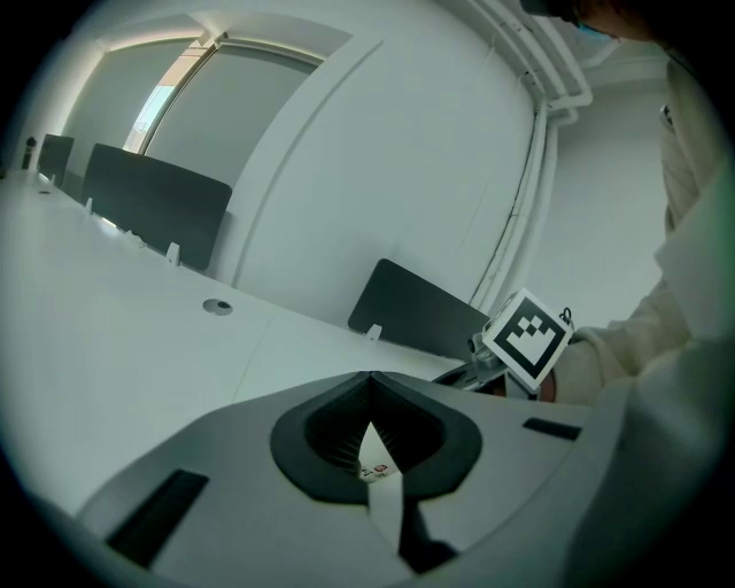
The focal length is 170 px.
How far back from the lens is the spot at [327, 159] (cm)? 46.8 centimetres.
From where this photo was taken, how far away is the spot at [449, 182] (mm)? 607 millimetres.
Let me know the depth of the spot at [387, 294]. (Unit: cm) 53.6 centimetres.
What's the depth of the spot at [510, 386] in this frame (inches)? 4.3 inches.
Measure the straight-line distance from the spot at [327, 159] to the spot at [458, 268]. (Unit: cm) 68.1 centimetres.
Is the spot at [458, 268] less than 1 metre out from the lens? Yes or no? Yes.
